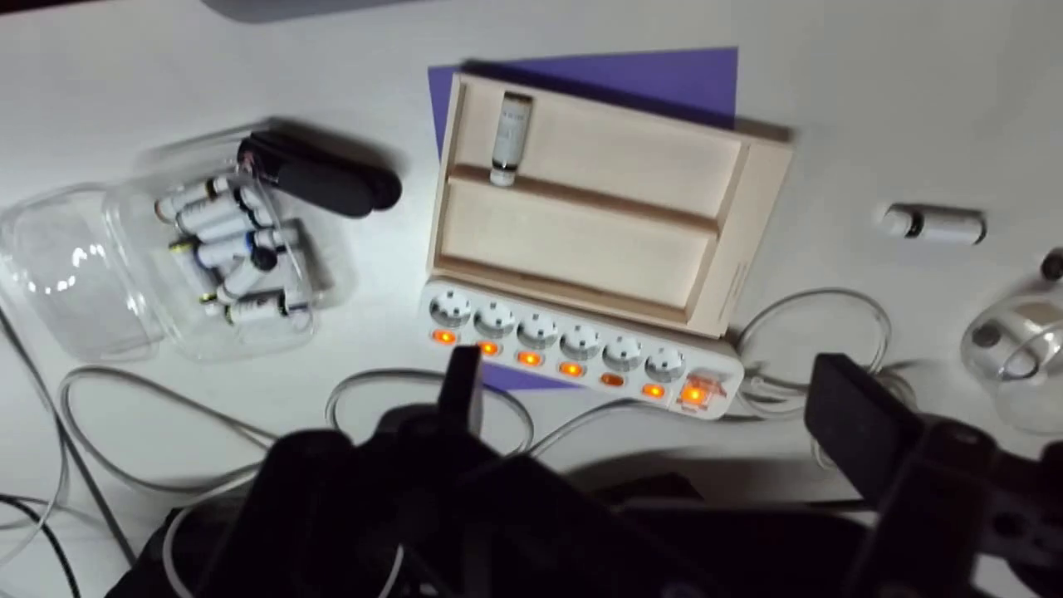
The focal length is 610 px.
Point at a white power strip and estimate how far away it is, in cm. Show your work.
Position in the image: (536, 339)
Opposite edges: (418, 314), (738, 386)
Size in pixels = sqrt((738 - 418)^2 + (386 - 314)^2) = 328 px
Actual size ≈ 31.2 cm
Distance from the camera = focal length * actual size / size in pixels = 610 * 31.2 / 328 = 58.0 cm
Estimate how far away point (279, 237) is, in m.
0.565
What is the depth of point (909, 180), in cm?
53.2
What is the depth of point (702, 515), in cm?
9.5
